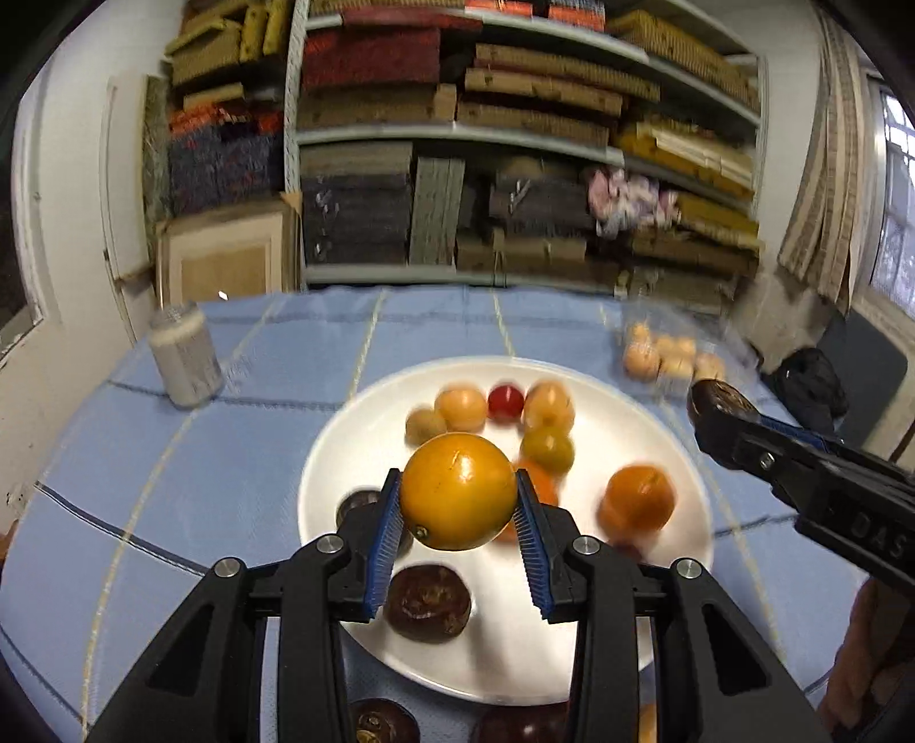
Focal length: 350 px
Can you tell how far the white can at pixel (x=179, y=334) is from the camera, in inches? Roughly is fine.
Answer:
It's about 9 in away.
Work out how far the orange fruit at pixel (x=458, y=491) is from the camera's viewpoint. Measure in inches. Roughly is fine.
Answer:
The depth is 4 in.
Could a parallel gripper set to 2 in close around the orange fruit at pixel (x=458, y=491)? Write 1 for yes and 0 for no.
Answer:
1
